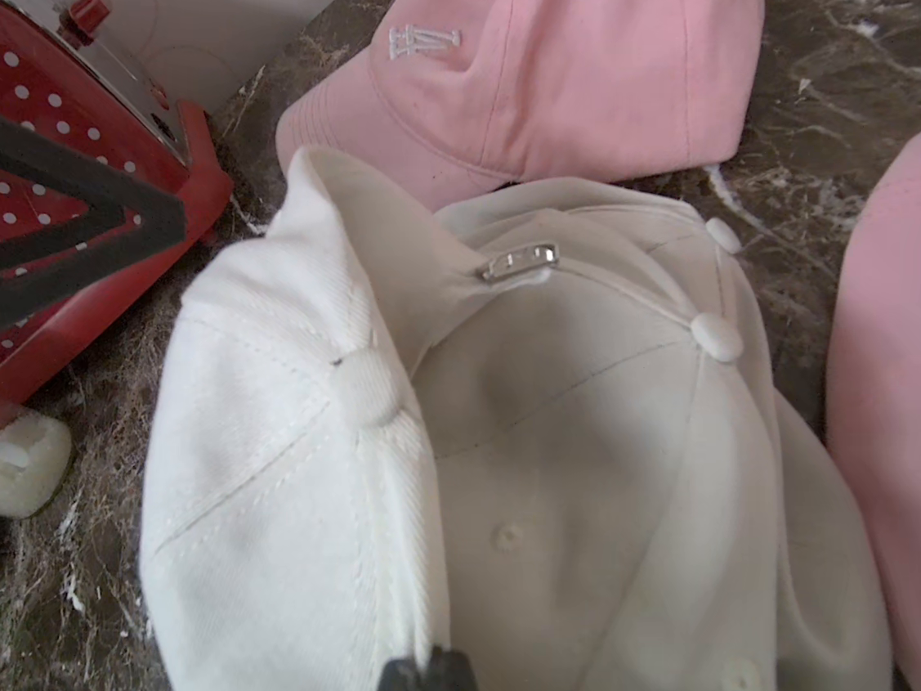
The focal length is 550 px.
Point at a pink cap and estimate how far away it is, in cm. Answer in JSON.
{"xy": [561, 52], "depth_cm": 23.9}
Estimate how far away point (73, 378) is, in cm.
40.3
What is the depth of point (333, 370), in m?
0.116
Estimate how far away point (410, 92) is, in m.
0.274
